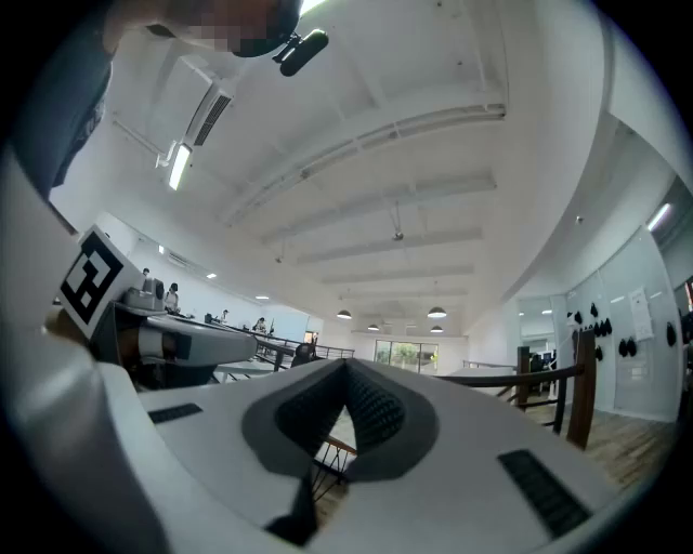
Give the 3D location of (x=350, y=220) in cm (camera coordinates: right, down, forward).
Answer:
(3.7, -123.6, 334.4)

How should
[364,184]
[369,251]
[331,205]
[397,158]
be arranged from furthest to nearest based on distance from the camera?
1. [369,251]
2. [331,205]
3. [364,184]
4. [397,158]

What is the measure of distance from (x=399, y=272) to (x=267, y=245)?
4.365 meters

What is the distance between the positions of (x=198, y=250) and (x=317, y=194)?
3.433m

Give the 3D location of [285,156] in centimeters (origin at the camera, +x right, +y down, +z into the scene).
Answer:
(-99.9, -193.2, 213.1)

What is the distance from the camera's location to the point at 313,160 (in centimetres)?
209.1

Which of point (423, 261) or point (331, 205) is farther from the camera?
point (423, 261)

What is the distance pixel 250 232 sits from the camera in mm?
4371

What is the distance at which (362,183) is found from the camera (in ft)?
8.697

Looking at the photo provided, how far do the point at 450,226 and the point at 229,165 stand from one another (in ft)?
15.307

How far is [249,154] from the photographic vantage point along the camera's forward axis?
6.832 feet

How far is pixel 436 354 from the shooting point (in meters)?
6.410

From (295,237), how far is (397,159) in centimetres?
340.4

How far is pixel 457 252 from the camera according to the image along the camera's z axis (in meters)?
3.906

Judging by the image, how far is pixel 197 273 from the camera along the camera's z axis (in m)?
5.112

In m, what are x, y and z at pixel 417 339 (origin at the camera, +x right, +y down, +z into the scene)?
(3.123, 2.767, 6.833)

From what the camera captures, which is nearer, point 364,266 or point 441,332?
point 364,266

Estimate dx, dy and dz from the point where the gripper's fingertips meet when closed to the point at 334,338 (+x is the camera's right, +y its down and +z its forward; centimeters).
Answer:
(-61.9, 253.4, 668.2)

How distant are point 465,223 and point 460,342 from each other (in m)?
5.718

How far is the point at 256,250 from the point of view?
463.3 cm

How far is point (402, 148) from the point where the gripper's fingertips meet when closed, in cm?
280.4

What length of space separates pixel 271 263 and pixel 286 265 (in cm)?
56.2

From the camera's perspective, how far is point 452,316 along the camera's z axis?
260.10 inches

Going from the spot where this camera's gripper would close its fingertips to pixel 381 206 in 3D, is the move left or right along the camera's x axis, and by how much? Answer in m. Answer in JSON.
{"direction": "right", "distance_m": 0.632}

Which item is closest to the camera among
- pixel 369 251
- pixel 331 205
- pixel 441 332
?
pixel 331 205

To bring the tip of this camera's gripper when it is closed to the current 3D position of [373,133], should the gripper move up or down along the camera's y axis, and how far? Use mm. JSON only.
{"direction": "up", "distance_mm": 1883}

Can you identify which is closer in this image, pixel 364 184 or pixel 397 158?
pixel 397 158
